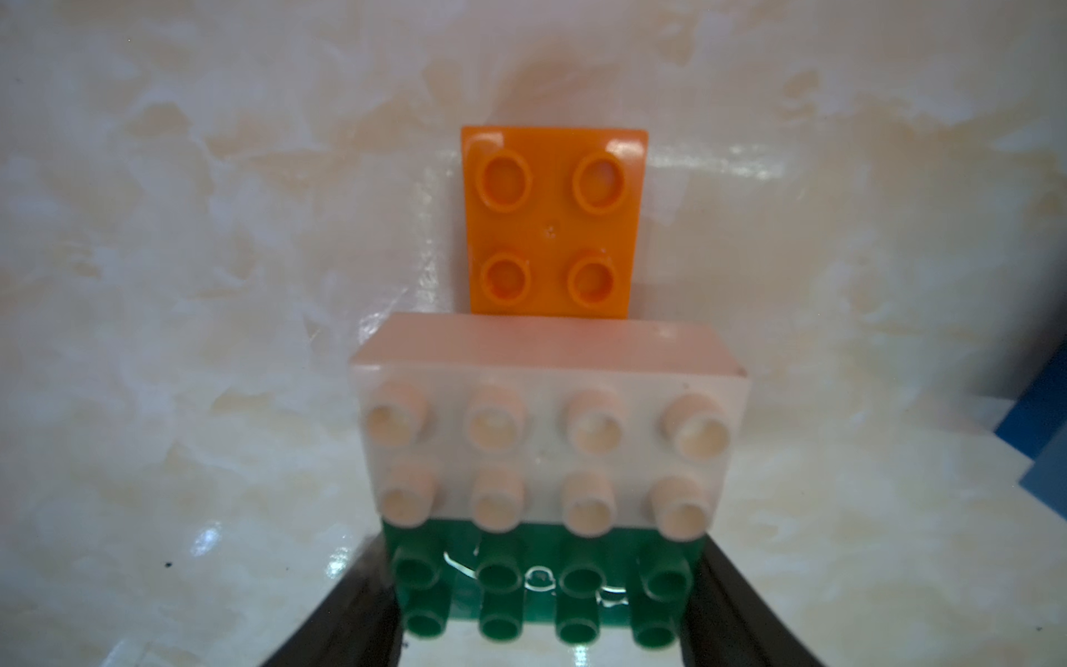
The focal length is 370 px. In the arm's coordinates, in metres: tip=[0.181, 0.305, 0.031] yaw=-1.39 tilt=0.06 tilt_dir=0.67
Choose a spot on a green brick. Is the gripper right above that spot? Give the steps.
Green brick: pixel (591, 591)
Where the gripper would land: (536, 538)
Gap right in the image ≈ 0.011 m
Gap up in the image ≈ 0.014 m, after correcting for the viewing angle (in raw pixels, the point is below the landing spot)
Image right, in the arm's axes = (cos(yaw), sin(yaw)) = (cos(-1.39), sin(-1.39)) = (0.180, -0.984)
Image up, in the arm's axes = (-sin(yaw), cos(yaw)) = (0.984, 0.180)
Move = gap right × image right + gap up × image up = 0.011 × (0.180, -0.984) + 0.014 × (0.984, 0.180) = (0.016, -0.008) m
Goal = tip + move = (0.181, 0.305) + (0.016, -0.008) = (0.197, 0.297) m
Distance to move = √(0.016² + (-0.008)²) = 0.018 m
Lined up (within 0.02 m)? 0.018 < 0.02, so yes
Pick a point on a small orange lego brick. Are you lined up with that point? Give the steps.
Small orange lego brick: pixel (531, 274)
Where the gripper would land: (536, 538)
Gap right in the image ≈ -0.001 m
Gap up in the image ≈ 0.064 m
Image right, in the arm's axes = (cos(yaw), sin(yaw)) = (cos(-1.39), sin(-1.39)) = (0.180, -0.984)
Image up, in the arm's axes = (-sin(yaw), cos(yaw)) = (0.984, 0.180)
Move = gap right × image right + gap up × image up = -0.001 × (0.180, -0.984) + 0.064 × (0.984, 0.180) = (0.063, 0.013) m
Goal = tip + move = (0.181, 0.305) + (0.063, 0.013) = (0.244, 0.318) m
Distance to move = √(0.063² + 0.013²) = 0.064 m
Lined up (within 0.02 m)? 0.064 ≥ 0.02, so no
